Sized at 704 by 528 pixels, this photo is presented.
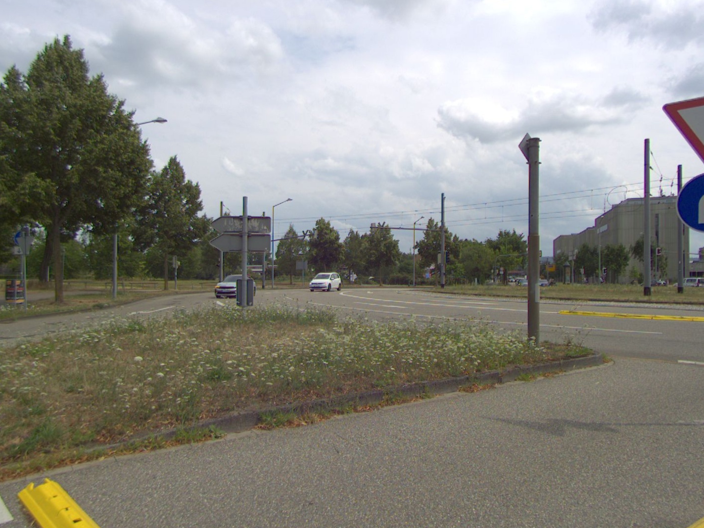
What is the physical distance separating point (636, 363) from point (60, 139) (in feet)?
70.1

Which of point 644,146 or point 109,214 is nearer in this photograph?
point 644,146

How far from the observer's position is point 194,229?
41904 mm

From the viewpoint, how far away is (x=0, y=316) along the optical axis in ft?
49.0

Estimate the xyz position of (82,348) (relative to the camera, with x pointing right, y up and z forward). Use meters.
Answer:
(-4.57, -1.37, 7.91)

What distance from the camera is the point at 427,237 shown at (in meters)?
76.6

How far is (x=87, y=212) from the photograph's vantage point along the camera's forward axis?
24.5 meters

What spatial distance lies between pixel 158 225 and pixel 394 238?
134 ft

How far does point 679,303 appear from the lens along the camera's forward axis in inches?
775

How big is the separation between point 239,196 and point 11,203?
1083 cm

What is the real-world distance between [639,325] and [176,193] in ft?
119

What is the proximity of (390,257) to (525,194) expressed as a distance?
211 ft

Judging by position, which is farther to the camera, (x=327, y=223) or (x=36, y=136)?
(x=327, y=223)

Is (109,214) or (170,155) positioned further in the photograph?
(170,155)

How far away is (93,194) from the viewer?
2056cm

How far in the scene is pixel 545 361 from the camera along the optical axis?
7534mm

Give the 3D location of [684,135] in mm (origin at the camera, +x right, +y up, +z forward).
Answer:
(3420, 1270, 5328)

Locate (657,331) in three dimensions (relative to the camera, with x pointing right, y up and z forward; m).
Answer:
(7.15, -1.53, 12.05)

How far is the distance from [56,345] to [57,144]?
51.7 feet

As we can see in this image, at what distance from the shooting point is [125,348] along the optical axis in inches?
319

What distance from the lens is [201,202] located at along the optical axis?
142 feet

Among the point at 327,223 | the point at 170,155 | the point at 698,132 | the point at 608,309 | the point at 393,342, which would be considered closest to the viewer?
the point at 698,132

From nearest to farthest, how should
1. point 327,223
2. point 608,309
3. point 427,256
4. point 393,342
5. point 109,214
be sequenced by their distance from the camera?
point 393,342 < point 608,309 < point 109,214 < point 327,223 < point 427,256
